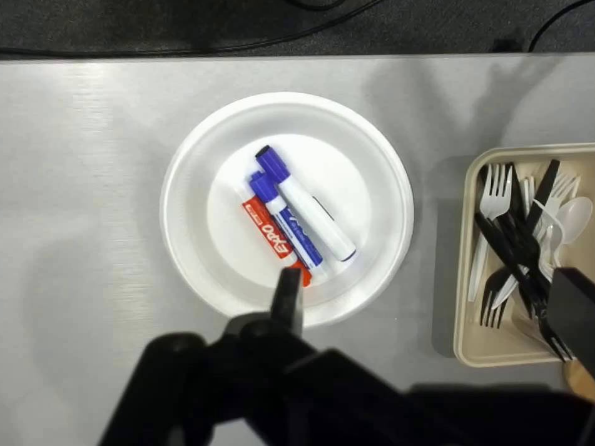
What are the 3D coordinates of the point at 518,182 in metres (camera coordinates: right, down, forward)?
(0.204, -0.037, 0.409)

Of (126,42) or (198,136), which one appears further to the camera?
(126,42)

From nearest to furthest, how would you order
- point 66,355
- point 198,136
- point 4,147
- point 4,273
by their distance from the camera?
point 198,136 → point 4,147 → point 4,273 → point 66,355

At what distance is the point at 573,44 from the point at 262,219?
103.9 centimetres

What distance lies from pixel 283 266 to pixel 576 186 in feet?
0.947

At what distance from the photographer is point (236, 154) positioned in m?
0.414

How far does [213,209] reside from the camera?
0.431 meters

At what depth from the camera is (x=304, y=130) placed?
403 millimetres

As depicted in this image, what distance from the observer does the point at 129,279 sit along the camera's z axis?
46.0 cm

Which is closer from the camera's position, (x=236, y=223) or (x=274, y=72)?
(x=274, y=72)

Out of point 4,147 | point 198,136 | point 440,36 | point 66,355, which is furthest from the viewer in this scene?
point 440,36

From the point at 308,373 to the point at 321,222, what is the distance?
326 millimetres

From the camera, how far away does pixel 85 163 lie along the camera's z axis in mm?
421

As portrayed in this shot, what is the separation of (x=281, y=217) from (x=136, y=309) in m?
0.179

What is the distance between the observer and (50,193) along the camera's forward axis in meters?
0.430

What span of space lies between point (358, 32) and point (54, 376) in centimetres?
91.2

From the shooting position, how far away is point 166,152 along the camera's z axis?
417 mm

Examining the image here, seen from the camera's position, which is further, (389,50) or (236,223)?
(389,50)

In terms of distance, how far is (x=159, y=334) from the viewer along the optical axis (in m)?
0.482

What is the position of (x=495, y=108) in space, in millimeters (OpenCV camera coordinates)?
(179, -104, 403)

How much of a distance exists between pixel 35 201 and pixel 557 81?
0.480 m

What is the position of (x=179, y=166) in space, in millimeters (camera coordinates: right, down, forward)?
(-98, -47, 397)

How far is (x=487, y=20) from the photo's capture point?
1043 millimetres
